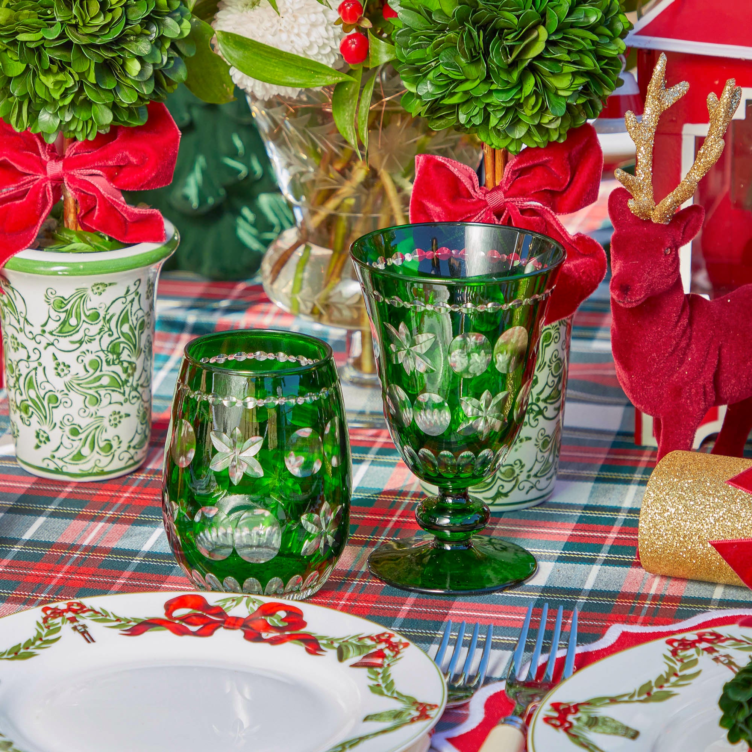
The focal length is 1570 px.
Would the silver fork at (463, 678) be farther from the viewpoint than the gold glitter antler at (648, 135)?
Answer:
no
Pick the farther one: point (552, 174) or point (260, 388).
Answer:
point (552, 174)
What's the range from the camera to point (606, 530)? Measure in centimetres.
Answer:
76.3
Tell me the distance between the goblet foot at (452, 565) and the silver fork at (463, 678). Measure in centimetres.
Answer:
10.0
